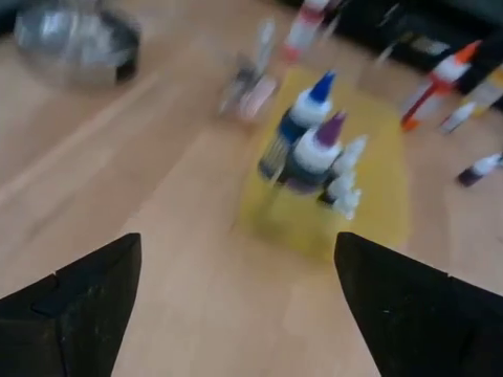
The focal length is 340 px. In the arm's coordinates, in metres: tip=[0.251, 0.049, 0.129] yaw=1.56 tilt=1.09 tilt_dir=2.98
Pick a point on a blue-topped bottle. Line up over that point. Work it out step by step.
Blue-topped bottle: at (305, 115)
Spot straight below the gripper: (164, 363)
Gap right in the picture ≈ 0.078 m
Gap up in the picture ≈ 0.160 m
Picture right, in the arm's axes = (cos(yaw), sin(yaw)) = (cos(1.56), sin(1.56)) = (0.011, 1.000)
Picture up, in the arm's axes = (-sin(yaw), cos(yaw)) = (-1.000, 0.011)
Move = gap right × picture right + gap up × picture up = 0.078 × (0.011, 1.000) + 0.160 × (-1.000, 0.011) = (-0.159, 0.080) m
New position = tip + move = (0.251, 0.049) + (-0.159, 0.080) = (0.092, 0.129) m
Distance to move = √((-0.159)² + 0.080²) = 0.178 m
Already lined up (within 0.02 m)? 0.178 ≥ 0.02, so no
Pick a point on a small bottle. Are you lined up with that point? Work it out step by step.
Small bottle: at (484, 165)
Spot straight below the gripper: (164, 363)
Gap right in the picture ≈ 0.357 m
Gap up in the picture ≈ 0.231 m
Picture right, in the arm's axes = (cos(yaw), sin(yaw)) = (cos(1.56), sin(1.56)) = (0.011, 1.000)
Picture up, in the arm's axes = (-sin(yaw), cos(yaw)) = (-1.000, 0.011)
Move = gap right × picture right + gap up × picture up = 0.357 × (0.011, 1.000) + 0.231 × (-1.000, 0.011) = (-0.227, 0.360) m
New position = tip + move = (0.251, 0.049) + (-0.227, 0.360) = (0.024, 0.409) m
Distance to move = √((-0.227)² + 0.360²) = 0.426 m
Lined up (within 0.02 m)? 0.426 ≥ 0.02, so no
